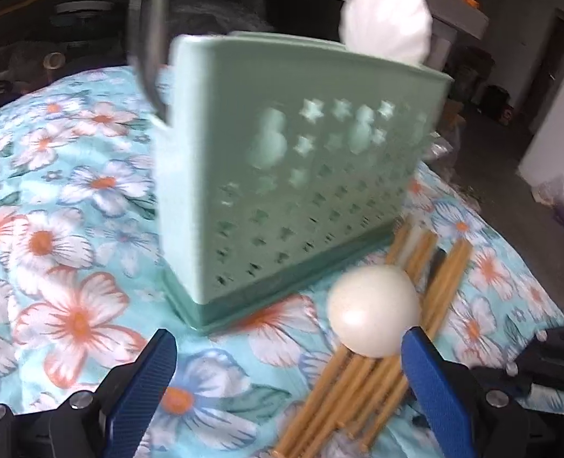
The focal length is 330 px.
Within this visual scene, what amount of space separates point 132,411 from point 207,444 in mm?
66

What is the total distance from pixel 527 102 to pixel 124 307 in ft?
17.644

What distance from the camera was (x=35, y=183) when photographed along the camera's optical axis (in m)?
0.202

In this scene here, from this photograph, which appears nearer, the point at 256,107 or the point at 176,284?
the point at 256,107

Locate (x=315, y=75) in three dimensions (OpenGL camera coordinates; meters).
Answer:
(0.013, 0.060, -0.119)

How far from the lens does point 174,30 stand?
0.510 meters

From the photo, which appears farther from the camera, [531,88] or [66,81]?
[531,88]

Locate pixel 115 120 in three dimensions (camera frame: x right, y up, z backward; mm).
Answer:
(-163, 107, -283)

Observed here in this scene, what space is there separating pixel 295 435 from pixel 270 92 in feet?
0.484

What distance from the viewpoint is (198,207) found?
0.407 ft

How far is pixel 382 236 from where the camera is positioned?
0.256m

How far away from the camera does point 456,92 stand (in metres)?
3.562

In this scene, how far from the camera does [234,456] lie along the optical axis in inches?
4.76

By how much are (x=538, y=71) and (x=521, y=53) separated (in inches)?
17.06

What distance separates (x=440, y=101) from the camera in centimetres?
19.7

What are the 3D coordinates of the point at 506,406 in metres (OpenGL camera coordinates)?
(0.057, -0.044, -0.061)

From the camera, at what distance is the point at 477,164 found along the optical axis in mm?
2029

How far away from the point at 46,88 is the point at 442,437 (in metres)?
0.489

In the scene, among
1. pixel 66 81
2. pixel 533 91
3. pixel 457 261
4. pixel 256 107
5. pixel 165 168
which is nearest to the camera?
pixel 256 107

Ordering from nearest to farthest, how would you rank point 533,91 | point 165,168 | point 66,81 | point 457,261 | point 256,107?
point 256,107 < point 165,168 < point 457,261 < point 66,81 < point 533,91

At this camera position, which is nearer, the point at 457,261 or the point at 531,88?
the point at 457,261

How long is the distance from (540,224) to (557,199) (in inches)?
22.11

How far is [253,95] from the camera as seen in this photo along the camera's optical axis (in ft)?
0.348
